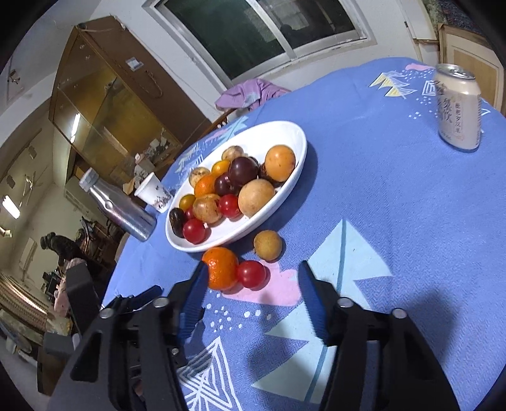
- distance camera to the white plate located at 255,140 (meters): 0.336
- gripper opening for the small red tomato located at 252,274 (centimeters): 2.8
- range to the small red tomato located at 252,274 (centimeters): 16.8
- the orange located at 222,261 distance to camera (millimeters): 175
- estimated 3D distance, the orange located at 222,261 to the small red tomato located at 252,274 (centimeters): 3.0
